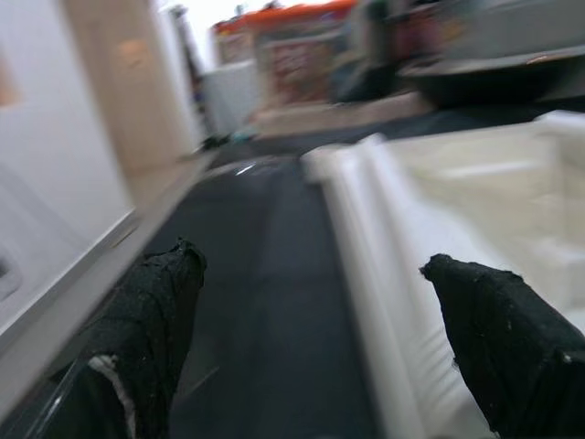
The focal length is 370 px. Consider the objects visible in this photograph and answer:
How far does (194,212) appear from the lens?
484 millimetres

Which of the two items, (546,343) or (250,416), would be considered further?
(250,416)

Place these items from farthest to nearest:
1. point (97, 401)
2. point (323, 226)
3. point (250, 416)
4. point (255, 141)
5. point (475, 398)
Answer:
1. point (255, 141)
2. point (323, 226)
3. point (250, 416)
4. point (475, 398)
5. point (97, 401)

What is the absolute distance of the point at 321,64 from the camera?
1111 millimetres

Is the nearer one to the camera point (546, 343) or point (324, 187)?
point (546, 343)

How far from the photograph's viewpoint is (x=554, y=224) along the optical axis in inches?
11.88

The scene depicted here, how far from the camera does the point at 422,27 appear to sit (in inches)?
40.44

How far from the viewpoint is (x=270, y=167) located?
0.61 metres

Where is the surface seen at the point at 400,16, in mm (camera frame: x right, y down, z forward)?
(304, -594, 1095)

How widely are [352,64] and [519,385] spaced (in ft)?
3.77

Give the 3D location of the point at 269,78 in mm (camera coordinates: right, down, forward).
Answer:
(-85, -435, 1150)

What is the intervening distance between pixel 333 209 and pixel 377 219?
14.3cm

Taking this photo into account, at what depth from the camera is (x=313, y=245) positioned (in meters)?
0.36

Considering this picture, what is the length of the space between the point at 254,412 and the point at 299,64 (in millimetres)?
1076

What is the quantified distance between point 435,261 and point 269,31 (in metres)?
1.15

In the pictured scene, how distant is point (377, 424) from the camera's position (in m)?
0.19

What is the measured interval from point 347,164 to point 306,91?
776 millimetres

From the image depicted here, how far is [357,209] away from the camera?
1.088 ft

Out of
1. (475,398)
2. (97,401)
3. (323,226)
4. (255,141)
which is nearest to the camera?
(97,401)

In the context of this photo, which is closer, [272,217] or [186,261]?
[186,261]

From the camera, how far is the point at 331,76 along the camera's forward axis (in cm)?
112.1

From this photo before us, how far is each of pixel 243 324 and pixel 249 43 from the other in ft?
3.42

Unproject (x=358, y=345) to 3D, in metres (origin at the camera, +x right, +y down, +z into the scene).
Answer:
(0.039, 0.080, 0.239)
